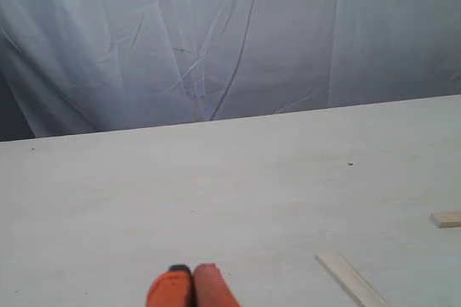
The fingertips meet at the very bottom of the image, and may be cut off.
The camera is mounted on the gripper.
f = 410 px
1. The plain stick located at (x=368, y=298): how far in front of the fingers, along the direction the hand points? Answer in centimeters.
Roughly 19 centimeters.
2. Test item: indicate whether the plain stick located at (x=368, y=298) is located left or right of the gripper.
Right!
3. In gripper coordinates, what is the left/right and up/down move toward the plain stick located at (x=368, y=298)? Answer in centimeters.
Right 15 centimeters and down 14 centimeters.
